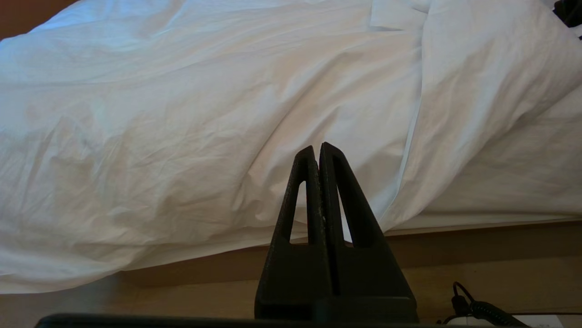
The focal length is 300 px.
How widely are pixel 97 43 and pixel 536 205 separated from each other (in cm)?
84.5

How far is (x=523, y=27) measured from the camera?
370 mm

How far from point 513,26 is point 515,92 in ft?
0.29

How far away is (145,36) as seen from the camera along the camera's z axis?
58.9 centimetres

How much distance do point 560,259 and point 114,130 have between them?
3.046ft

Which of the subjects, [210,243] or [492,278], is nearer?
[210,243]

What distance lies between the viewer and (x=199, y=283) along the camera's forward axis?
0.81m

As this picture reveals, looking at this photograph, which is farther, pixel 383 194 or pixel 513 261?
pixel 513 261

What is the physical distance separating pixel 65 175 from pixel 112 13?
0.54 meters

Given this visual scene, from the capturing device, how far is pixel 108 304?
822 millimetres

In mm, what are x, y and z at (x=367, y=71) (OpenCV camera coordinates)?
(97, -123, 381)

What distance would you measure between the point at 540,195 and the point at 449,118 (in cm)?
27.7

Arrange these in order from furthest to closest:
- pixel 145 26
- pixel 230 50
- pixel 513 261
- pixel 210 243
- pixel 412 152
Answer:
pixel 513 261
pixel 145 26
pixel 210 243
pixel 230 50
pixel 412 152

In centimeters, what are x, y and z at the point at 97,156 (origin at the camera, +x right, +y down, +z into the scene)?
(-24.2, -1.4, 36.8)

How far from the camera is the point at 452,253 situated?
2.173 feet

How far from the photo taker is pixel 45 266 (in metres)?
0.40

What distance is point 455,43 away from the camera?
376mm

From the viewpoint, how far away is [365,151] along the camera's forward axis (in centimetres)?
34.6

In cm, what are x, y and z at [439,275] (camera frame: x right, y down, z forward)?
(34.8, 25.6, 69.8)

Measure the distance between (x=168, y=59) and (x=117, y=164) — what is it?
0.22 meters

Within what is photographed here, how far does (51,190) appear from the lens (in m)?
0.37

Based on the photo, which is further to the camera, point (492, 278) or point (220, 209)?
point (492, 278)

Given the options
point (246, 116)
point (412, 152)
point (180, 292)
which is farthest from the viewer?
point (180, 292)
